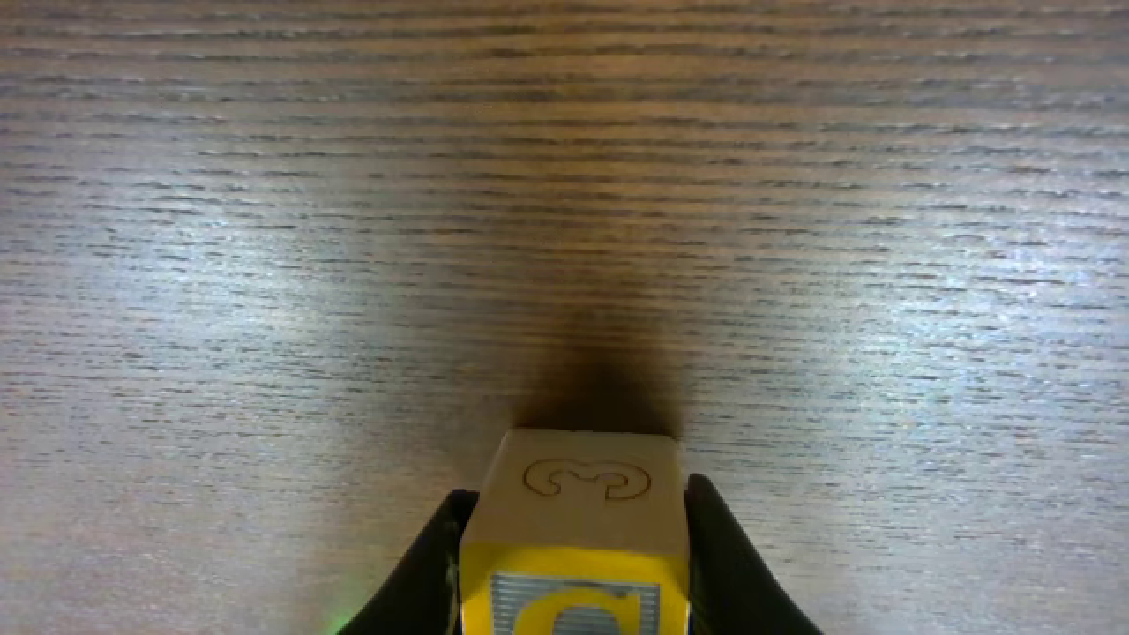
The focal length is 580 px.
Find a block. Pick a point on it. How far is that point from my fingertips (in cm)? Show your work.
Where the fingertips would meet: at (559, 521), depth ≈ 9.5 cm
Block: at (574, 547), depth ≈ 7.4 cm
Ahead = object depth − fingertip depth = 7.4 − 9.5 = -2.1 cm
Right of the fingertips ≈ 0.2 cm
Down from the fingertips ≈ -0.4 cm
Straight-line distance = √(ahead² + right² + down²) = √((-2.1)² + 0.2² + (-0.4)²) = 2.1 cm
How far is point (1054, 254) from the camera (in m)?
0.071
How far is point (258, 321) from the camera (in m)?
0.091
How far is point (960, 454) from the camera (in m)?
0.094
